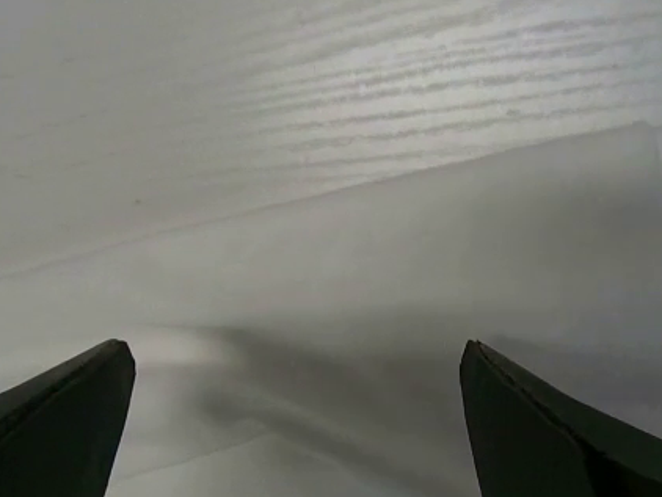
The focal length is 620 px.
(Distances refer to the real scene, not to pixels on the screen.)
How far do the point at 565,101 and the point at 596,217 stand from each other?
0.098 ft

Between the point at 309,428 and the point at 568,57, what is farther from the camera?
the point at 309,428

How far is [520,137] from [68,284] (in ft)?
0.496

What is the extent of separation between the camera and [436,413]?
0.571 feet

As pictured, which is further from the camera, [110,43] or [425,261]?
[110,43]

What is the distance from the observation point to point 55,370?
0.382ft

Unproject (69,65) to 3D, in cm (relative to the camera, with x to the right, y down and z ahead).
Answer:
(-8.2, -5.8, 19.5)

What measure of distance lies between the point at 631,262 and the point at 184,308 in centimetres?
12.9

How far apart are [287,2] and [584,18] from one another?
7.6 centimetres

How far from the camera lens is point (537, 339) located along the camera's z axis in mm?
163

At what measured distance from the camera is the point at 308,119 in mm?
174

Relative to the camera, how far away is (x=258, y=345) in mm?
189

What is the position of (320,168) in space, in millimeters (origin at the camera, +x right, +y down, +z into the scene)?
(-3, -22, 175)

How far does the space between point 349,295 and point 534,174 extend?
0.060 meters

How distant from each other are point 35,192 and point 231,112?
0.078 metres

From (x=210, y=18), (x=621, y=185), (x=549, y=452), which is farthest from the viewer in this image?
(x=210, y=18)

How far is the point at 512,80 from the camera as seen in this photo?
0.515ft

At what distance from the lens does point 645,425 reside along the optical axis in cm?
15.8

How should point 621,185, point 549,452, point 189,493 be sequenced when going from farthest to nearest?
1. point 189,493
2. point 621,185
3. point 549,452

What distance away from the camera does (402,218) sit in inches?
6.69

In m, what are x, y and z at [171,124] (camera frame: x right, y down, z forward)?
(-0.048, -0.037, 0.187)

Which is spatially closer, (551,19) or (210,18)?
(551,19)

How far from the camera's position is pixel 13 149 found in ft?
0.676
